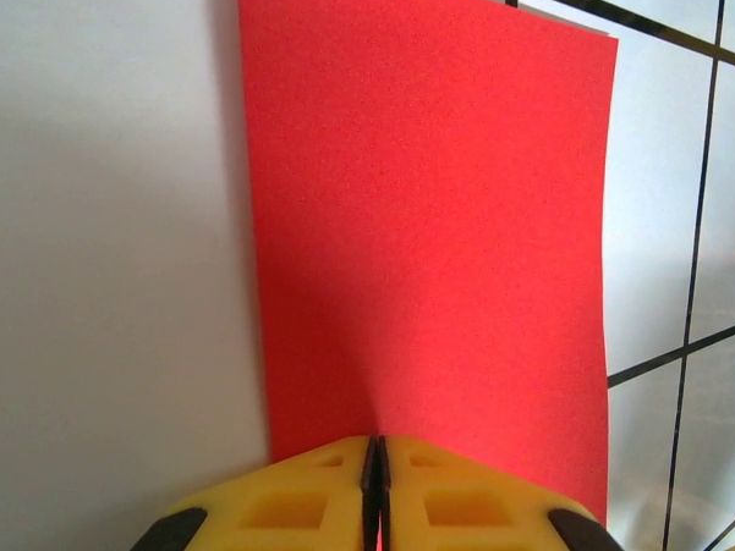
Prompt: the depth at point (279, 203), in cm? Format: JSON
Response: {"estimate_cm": 7.7}

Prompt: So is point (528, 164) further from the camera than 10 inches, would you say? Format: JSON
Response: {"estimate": false}

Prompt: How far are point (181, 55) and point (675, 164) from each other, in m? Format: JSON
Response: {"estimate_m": 0.147}

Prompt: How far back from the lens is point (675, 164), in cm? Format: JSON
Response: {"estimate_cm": 14.9}

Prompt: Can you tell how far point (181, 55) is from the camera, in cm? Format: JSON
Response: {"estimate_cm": 6.6}

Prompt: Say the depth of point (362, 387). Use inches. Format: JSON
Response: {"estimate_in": 3.5}

